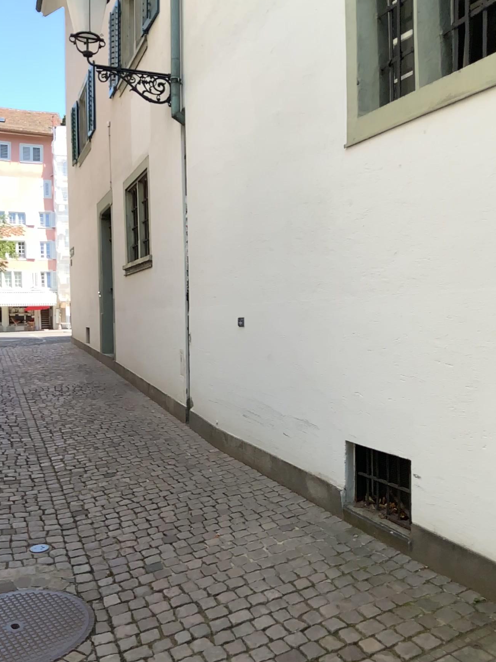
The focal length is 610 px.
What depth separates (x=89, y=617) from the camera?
2.97m

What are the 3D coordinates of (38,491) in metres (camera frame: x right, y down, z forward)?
(-1.58, 1.21, 4.62)

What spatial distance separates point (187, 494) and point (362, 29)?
334 centimetres

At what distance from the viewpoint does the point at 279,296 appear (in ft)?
15.2

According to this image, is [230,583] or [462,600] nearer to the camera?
[462,600]

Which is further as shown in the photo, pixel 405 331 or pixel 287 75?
pixel 287 75

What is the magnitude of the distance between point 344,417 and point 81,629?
193 cm

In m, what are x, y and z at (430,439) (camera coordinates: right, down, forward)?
(0.95, 0.57, 3.17)

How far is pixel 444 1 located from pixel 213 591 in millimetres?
3703

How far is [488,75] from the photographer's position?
2810 millimetres

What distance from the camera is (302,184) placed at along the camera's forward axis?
4.28 metres

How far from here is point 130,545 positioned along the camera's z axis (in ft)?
12.2

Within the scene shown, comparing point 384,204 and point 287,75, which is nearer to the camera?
point 384,204

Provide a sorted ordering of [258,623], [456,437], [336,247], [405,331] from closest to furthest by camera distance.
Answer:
[258,623], [456,437], [405,331], [336,247]

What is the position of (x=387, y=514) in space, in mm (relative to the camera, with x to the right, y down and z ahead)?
(835, 1094, 3634)

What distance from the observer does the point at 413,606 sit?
2.82 meters

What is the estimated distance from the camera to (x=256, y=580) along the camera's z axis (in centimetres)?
319

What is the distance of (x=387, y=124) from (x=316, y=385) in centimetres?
174

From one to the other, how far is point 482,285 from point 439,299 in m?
0.29

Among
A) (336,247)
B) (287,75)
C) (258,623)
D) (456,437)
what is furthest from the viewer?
(287,75)

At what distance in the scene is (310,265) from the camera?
4209mm

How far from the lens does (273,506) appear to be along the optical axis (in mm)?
4148

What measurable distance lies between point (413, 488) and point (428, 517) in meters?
0.17
